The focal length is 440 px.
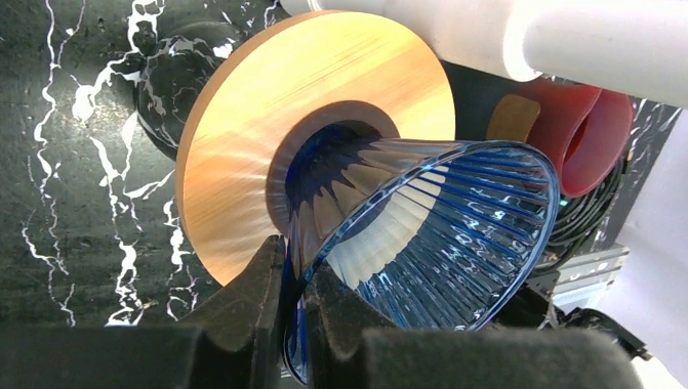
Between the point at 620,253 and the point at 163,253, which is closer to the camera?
the point at 163,253

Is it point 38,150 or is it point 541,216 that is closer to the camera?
point 541,216

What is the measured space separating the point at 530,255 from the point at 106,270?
0.258 metres

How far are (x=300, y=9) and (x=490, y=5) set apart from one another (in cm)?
12.8

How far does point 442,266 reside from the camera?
0.175m

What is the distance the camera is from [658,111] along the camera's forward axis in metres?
0.624

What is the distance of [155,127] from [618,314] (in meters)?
0.823

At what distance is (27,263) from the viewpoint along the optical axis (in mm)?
252

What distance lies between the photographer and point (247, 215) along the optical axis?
0.506 feet

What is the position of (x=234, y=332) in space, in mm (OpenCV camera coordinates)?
(-18, 23, 71)

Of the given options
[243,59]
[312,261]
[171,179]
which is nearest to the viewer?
[312,261]

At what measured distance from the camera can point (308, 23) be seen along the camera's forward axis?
0.458 feet

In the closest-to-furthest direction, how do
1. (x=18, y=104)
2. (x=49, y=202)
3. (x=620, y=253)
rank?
(x=18, y=104)
(x=49, y=202)
(x=620, y=253)

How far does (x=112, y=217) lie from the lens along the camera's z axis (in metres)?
0.271

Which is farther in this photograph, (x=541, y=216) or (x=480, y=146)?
(x=541, y=216)

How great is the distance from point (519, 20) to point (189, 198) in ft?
0.384

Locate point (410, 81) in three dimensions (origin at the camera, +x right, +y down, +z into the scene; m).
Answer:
(0.025, -0.043, 0.171)

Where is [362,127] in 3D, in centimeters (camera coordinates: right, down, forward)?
(0.7, -2.5, 16.8)

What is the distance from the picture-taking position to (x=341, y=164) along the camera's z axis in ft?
0.448

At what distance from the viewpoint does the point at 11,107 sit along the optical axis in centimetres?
21.6

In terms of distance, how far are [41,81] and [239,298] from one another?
0.206 m

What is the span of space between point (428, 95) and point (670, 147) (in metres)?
0.670

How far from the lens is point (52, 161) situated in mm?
237
